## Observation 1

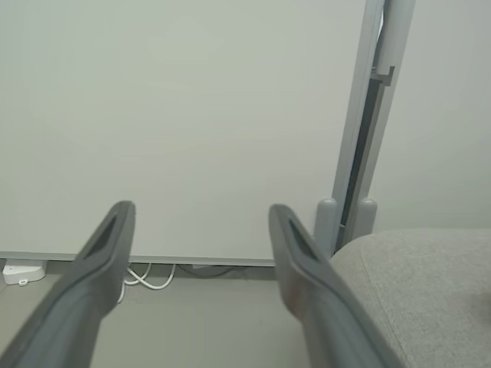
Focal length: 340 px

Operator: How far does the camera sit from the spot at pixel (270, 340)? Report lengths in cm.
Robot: about 69.3 centimetres
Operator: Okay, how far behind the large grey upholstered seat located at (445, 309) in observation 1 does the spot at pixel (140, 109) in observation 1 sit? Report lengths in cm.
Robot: about 32.1 centimetres
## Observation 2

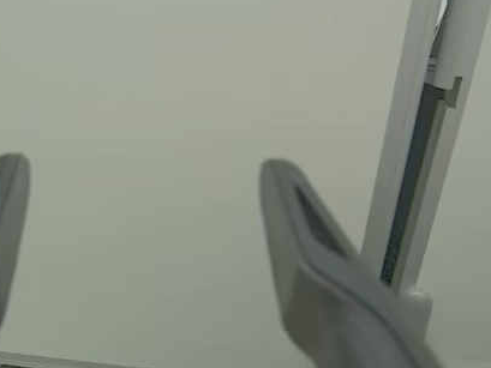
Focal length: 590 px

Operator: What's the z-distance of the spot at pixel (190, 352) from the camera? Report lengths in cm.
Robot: about 79.2 centimetres
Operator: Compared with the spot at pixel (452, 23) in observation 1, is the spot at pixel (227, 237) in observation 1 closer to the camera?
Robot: no
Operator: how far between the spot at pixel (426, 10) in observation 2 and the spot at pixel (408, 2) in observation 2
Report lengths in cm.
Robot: about 2.1 centimetres
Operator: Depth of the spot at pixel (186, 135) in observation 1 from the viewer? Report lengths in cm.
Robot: about 66.1 centimetres
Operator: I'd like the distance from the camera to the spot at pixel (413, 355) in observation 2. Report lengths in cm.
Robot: about 7.4 centimetres
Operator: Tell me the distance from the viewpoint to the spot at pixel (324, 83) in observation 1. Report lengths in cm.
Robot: about 63.4 centimetres
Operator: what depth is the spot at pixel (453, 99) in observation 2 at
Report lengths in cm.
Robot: about 67.7 centimetres
